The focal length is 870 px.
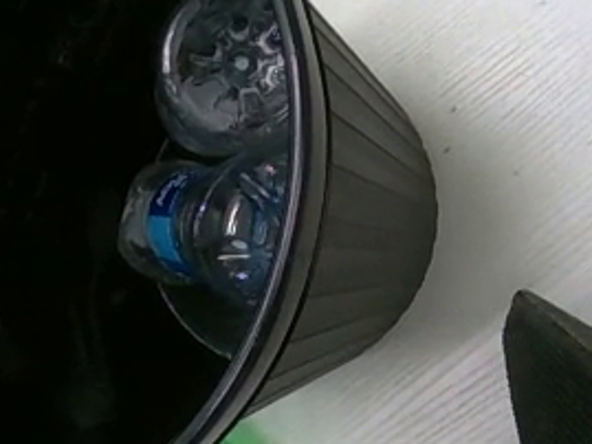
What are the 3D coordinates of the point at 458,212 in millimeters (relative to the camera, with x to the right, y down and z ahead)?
(87, -5, 466)

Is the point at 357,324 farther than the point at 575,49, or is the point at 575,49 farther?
the point at 575,49

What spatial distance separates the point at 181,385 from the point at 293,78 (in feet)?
0.873

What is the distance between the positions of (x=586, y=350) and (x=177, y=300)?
16.09 inches

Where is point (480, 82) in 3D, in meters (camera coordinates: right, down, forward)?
(0.100, -0.076, 0.467)

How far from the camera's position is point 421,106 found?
1.566 ft

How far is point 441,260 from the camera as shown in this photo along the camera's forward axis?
0.467 m

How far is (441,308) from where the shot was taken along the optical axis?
466 mm

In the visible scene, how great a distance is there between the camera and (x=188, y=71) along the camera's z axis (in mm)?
319

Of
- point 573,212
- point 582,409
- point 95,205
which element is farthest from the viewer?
point 95,205

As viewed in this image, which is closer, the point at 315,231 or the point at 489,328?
the point at 315,231

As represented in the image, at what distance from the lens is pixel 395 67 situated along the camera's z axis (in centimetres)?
48.4

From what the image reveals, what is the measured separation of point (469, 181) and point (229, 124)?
187 millimetres

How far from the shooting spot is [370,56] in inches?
19.28

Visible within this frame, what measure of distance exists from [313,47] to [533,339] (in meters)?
0.116

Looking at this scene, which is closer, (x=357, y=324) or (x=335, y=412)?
(x=357, y=324)

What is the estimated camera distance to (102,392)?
403 mm

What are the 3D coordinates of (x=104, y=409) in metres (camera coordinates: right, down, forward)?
(-0.086, 0.084, 0.385)

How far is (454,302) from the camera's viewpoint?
46.4 cm

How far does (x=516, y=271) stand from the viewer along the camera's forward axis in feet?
1.489

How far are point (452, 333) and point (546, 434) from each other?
0.340 meters

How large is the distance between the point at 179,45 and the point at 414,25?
0.202 meters

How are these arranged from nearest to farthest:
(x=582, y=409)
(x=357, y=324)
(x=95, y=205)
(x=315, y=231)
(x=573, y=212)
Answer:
1. (x=582, y=409)
2. (x=315, y=231)
3. (x=357, y=324)
4. (x=573, y=212)
5. (x=95, y=205)
